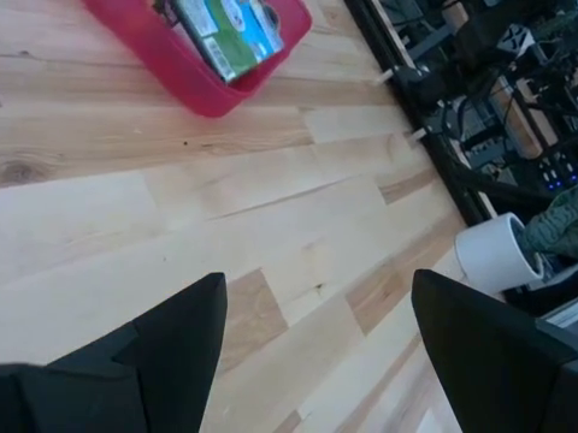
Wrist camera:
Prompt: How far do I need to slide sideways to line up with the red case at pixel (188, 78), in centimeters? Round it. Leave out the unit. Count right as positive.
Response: -7

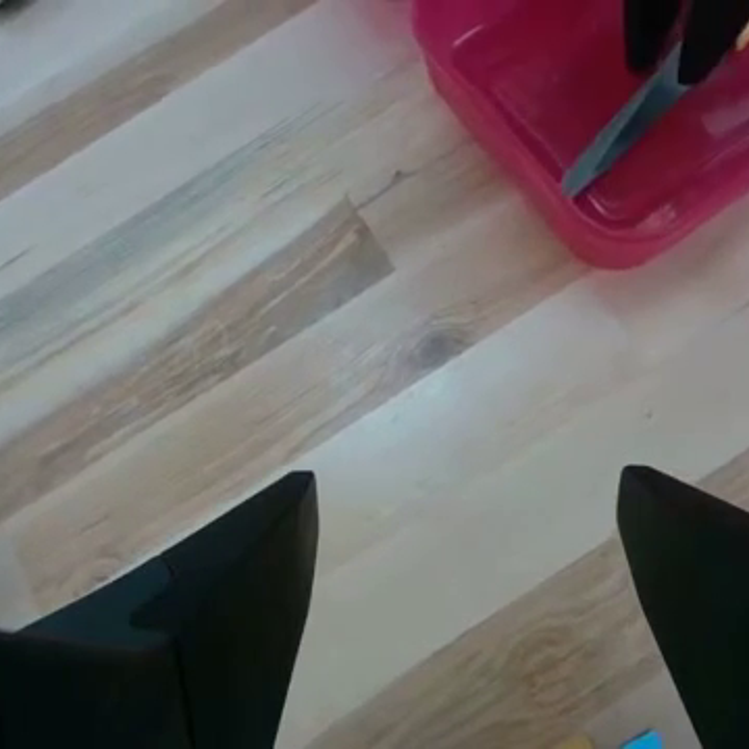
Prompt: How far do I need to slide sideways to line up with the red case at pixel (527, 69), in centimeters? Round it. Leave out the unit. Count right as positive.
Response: +4

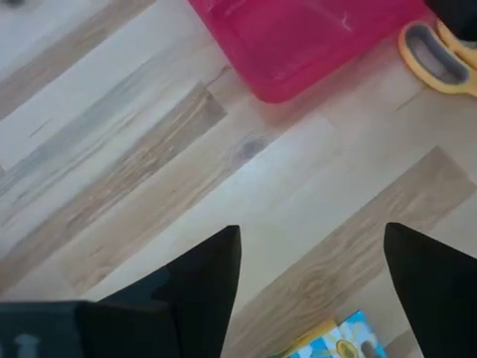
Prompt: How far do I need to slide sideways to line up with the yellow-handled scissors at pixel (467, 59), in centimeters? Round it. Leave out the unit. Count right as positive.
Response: +14

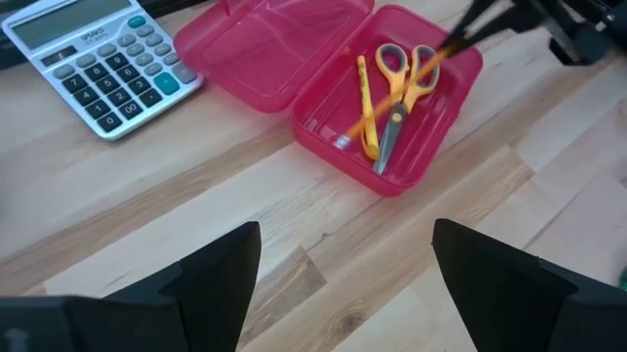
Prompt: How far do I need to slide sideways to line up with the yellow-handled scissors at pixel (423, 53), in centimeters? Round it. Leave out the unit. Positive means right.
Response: +12

